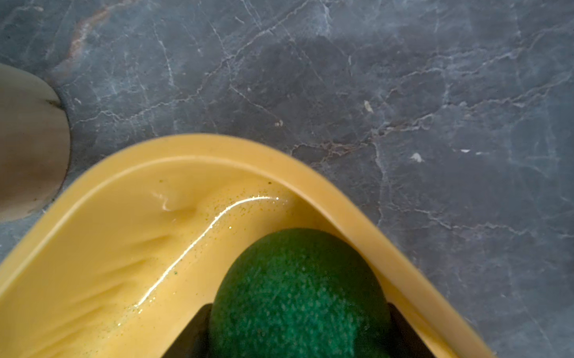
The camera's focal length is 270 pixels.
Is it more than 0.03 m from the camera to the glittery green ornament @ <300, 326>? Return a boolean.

true

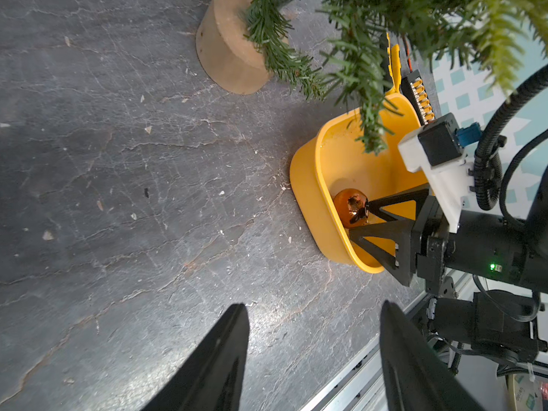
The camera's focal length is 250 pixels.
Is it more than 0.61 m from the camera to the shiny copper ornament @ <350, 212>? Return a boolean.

false

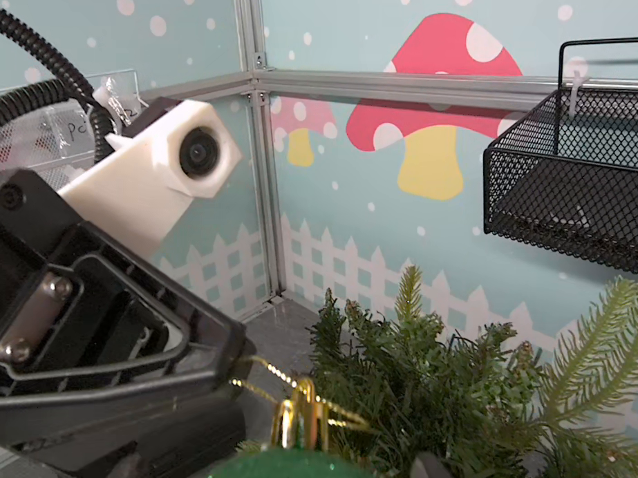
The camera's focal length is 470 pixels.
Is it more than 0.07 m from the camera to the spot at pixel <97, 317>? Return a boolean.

true

